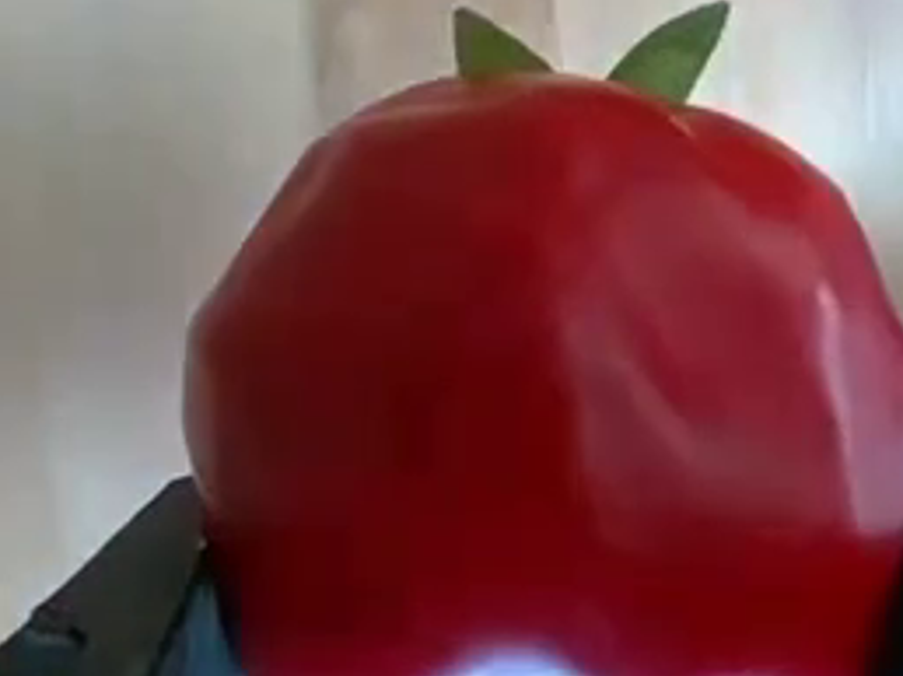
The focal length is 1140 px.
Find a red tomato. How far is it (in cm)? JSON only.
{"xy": [554, 450], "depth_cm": 7.4}
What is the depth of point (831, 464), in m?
0.079
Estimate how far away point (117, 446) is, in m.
0.156
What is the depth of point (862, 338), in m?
0.082
